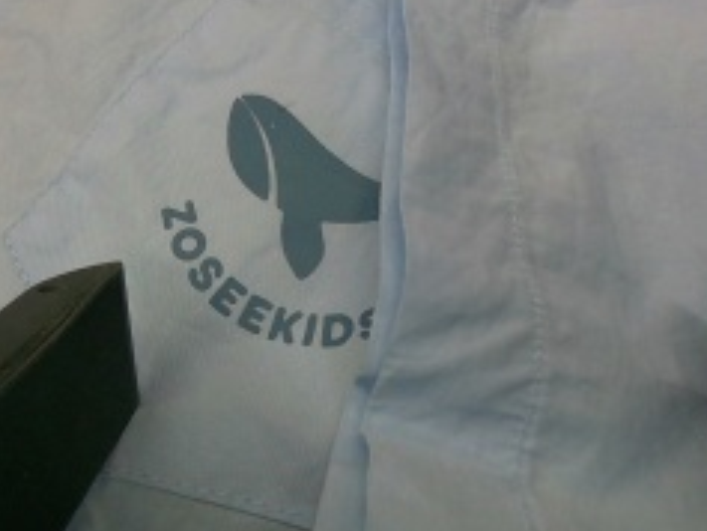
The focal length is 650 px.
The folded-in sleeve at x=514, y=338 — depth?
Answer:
Depth: 10.1 cm.
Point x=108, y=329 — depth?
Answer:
Depth: 8.8 cm.
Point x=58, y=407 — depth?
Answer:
Depth: 7.8 cm.
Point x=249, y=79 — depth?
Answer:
Depth: 15.8 cm.
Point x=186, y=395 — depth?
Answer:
Depth: 11.1 cm.
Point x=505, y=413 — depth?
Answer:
Depth: 10.0 cm.
